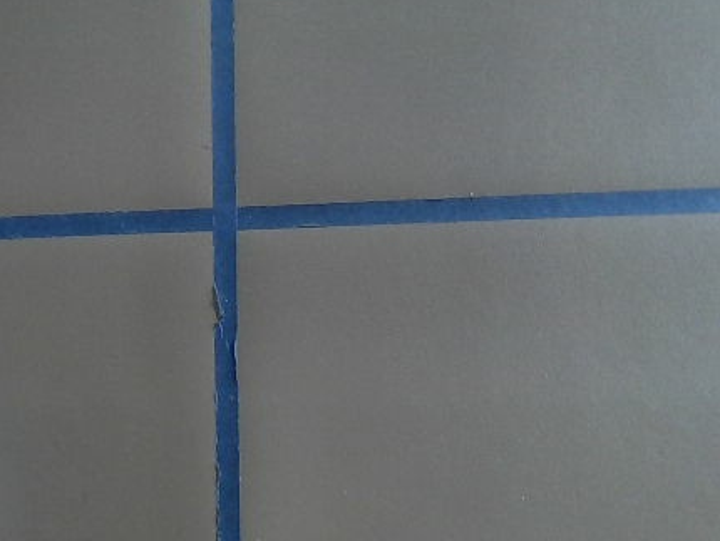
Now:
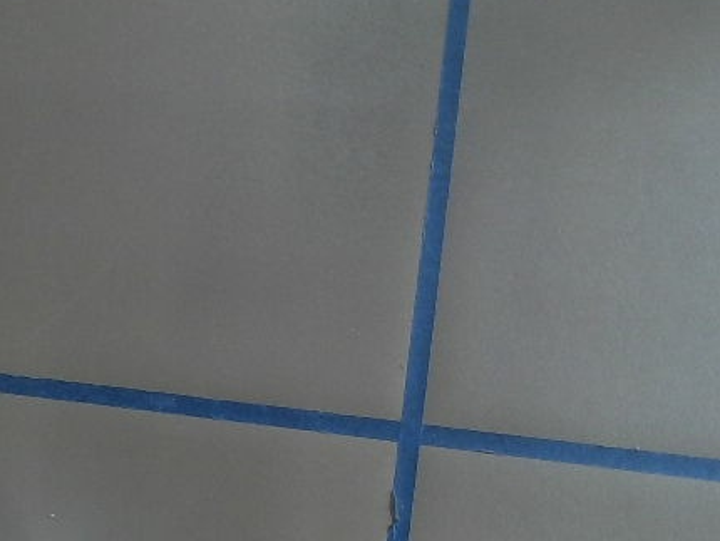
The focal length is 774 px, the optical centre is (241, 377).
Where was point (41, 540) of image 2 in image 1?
out of view
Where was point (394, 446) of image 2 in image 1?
[209, 236]
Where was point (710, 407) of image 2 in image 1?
[546, 138]
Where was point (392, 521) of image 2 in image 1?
[217, 318]
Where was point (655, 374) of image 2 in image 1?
[482, 110]
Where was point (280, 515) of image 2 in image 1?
[96, 331]
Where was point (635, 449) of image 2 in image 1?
[469, 197]
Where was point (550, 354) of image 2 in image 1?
[364, 106]
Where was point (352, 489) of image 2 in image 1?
[170, 291]
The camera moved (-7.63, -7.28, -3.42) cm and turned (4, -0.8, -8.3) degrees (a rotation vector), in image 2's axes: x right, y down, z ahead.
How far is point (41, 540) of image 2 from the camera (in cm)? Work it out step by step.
Match in image 1: out of view, so can't triangulate
Estimated depth: about 38.8 cm
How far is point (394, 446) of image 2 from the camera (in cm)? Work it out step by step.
Match in image 1: (209, 236)
Lens distortion: small
Corrected for the turn = (209, 236) rotated by (-4, 0.8, 8.3) degrees = (237, 289)
Shift in x = 237 - 394 = -157 px
Pixels from centre = 237 - 241 = -4 px
Depth = (focal length * move right - pixels from centre * move ahead) / shift = (774 * (-7.63) - (-4) * (-3.42)) / (-157) = (-5905.62 - 13.68) / (-157) = -5919.3 / (-157) = 37.7 cm
